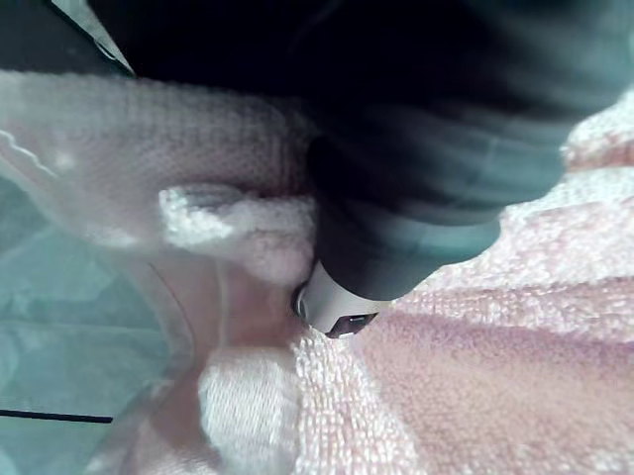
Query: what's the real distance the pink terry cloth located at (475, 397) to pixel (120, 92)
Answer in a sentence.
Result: Pixel (120, 92) lies at a distance from the pink terry cloth located at (475, 397) of about 128 mm.
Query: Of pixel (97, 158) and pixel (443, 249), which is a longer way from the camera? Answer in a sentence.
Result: Between pixel (97, 158) and pixel (443, 249), the greater distance from the camera belongs to pixel (97, 158).
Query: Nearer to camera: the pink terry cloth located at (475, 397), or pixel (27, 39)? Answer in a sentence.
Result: Between pixel (27, 39) and the pink terry cloth located at (475, 397), the nearer to the camera turns out to be the pink terry cloth located at (475, 397).
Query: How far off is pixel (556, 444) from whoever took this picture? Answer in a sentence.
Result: From the look of it, pixel (556, 444) is 81 mm from the camera.
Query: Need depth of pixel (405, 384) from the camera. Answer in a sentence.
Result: From the viewpoint of this photo, pixel (405, 384) is 87 mm away.
